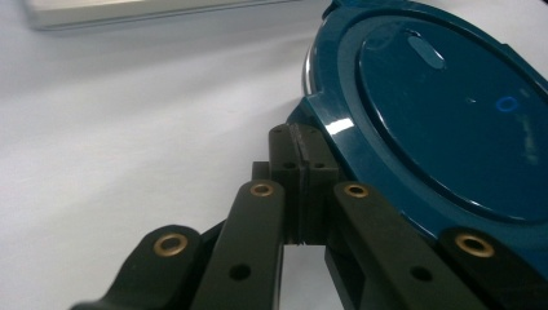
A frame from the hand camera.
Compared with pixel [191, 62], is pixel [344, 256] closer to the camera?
Yes.

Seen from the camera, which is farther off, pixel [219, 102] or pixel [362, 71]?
Pixel [219, 102].

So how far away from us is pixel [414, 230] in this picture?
62 mm.

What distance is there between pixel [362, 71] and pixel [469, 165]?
62 mm.

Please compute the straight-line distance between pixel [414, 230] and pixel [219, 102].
138 mm.

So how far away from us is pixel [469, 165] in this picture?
117 mm.

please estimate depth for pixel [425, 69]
155 mm.

